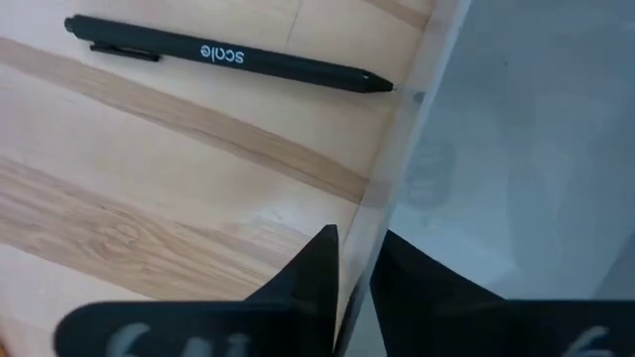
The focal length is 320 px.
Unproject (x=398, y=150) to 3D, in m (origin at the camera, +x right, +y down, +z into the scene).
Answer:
(0.034, -0.014, 0.140)

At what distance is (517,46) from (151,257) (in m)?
0.201

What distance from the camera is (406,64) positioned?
14.5 centimetres

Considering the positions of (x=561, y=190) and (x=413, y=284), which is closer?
(x=413, y=284)

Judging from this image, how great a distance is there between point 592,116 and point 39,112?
0.843ft

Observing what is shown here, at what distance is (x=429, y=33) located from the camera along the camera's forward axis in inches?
5.52

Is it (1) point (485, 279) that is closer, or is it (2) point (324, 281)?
(2) point (324, 281)

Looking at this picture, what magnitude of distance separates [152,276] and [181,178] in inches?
2.25

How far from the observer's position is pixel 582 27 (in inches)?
5.28

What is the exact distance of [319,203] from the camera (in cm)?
15.9

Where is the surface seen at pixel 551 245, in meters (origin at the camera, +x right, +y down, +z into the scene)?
(0.110, 0.030, 0.152)

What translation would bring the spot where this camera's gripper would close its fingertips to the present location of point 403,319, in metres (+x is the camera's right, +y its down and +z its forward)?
(0.008, 0.012, -0.039)

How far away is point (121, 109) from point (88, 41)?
0.033 metres

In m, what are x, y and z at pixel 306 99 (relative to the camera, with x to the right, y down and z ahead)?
(-0.007, -0.038, 0.149)

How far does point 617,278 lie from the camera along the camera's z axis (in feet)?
0.506

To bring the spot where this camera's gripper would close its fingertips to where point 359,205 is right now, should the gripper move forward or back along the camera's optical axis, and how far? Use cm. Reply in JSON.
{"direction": "forward", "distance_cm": 4.9}

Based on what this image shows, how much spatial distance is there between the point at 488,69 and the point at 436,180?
0.053 metres

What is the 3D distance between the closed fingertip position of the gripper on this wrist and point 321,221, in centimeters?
5.3

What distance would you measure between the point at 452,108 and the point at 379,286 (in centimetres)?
9.1

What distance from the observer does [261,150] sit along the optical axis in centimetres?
15.5

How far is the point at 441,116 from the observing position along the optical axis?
14.1cm

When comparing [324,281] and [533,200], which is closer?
[324,281]

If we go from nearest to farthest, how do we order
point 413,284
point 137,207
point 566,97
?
1. point 413,284
2. point 566,97
3. point 137,207

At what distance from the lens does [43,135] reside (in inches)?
6.16

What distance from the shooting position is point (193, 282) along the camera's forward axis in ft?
0.560

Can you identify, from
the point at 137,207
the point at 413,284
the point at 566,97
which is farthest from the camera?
the point at 137,207

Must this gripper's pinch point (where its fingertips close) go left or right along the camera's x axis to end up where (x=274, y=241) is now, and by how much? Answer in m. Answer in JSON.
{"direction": "left", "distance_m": 0.034}
